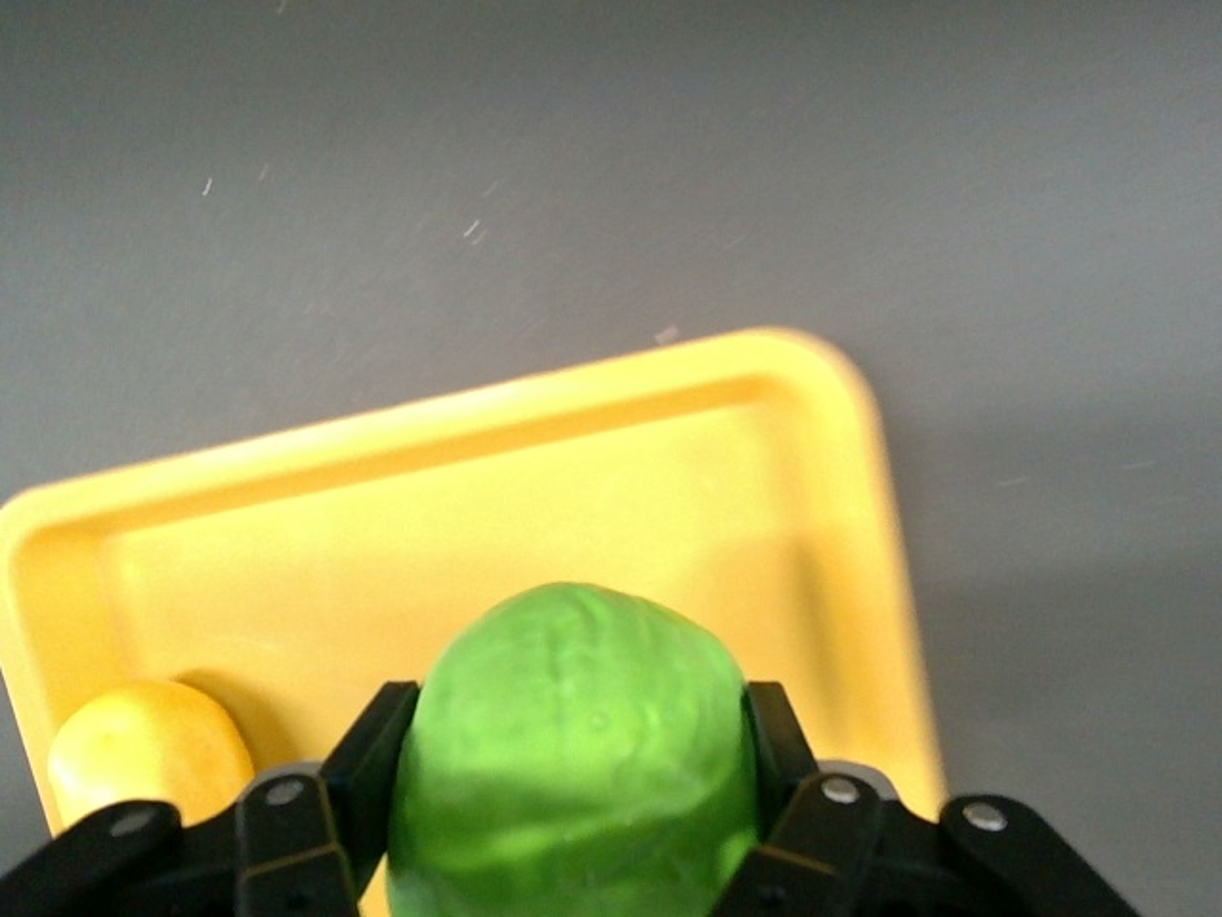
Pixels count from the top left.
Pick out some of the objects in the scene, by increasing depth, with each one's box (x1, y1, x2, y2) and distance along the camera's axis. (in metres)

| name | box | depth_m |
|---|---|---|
| yellow lemon | [48, 680, 254, 825] | 0.264 |
| yellow tray | [0, 331, 943, 829] | 0.271 |

